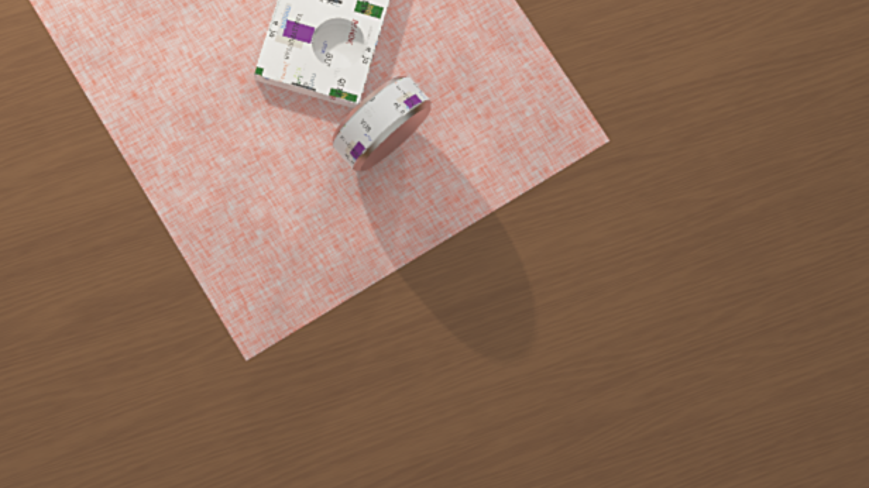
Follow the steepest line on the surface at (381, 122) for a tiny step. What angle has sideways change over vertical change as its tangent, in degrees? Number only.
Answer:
77
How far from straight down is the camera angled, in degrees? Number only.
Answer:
13
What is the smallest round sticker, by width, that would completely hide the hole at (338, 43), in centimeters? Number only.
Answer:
5
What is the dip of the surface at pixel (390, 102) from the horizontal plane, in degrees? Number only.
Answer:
8
